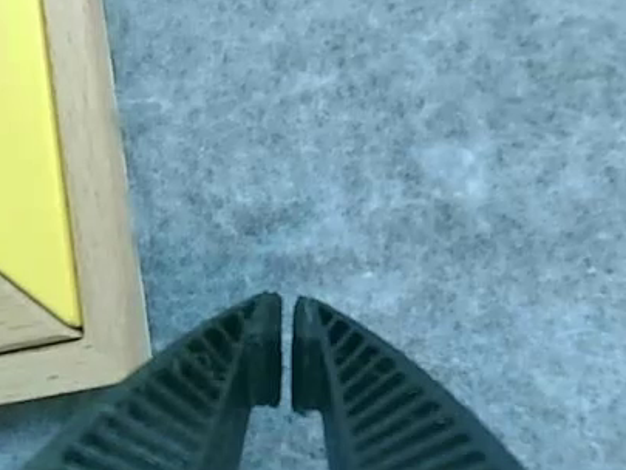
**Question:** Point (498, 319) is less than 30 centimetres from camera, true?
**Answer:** yes

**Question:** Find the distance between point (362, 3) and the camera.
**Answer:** 14.2 centimetres

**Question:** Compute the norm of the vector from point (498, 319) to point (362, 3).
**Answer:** 7.0 centimetres

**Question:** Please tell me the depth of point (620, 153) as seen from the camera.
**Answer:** 13.4 centimetres

